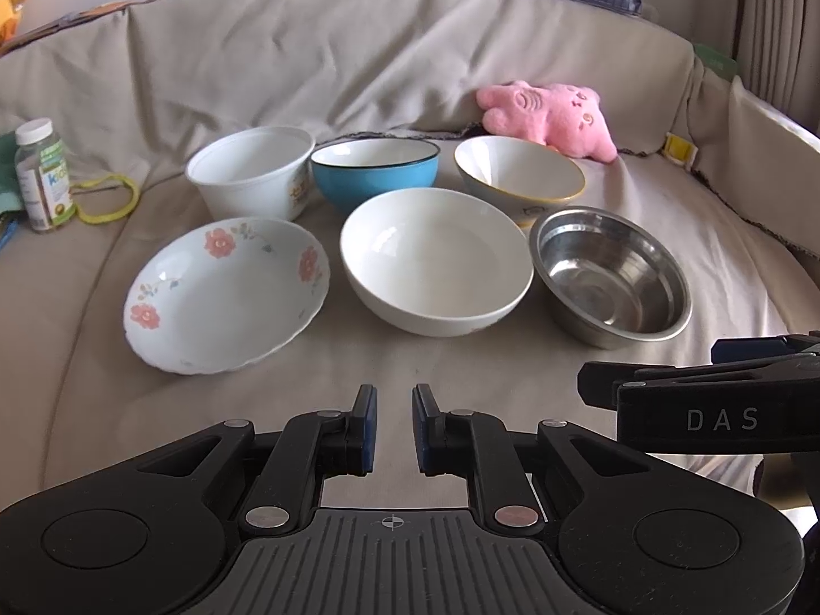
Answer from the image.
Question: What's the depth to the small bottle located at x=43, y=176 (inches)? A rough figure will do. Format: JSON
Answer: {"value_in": 17}

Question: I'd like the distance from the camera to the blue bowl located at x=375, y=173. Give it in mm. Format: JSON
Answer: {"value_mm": 385}

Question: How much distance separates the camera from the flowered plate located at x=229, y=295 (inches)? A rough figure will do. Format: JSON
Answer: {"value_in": 15}

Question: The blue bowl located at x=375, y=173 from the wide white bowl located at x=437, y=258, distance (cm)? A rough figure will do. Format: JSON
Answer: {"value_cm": 10}

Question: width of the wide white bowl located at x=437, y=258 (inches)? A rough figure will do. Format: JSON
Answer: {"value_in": 6}

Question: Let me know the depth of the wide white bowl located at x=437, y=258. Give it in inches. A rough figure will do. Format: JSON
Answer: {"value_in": 15}

